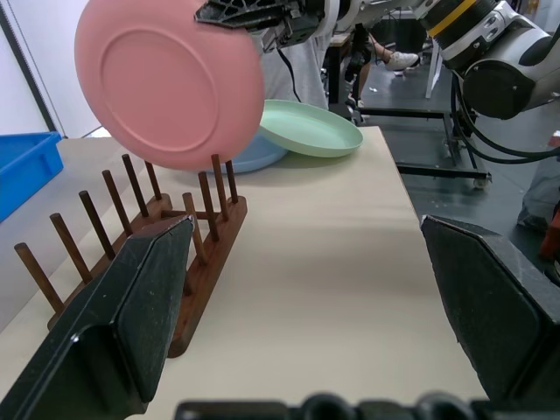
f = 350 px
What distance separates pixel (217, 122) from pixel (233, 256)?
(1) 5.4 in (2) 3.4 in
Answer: 1
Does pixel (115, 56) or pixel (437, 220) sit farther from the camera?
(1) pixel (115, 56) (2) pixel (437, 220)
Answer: 1
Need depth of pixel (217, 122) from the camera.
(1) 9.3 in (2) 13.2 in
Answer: 2
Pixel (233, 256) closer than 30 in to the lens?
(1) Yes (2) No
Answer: 1
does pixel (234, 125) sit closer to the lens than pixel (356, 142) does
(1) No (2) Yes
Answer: 2
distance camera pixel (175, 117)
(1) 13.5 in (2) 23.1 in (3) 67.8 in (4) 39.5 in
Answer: 1
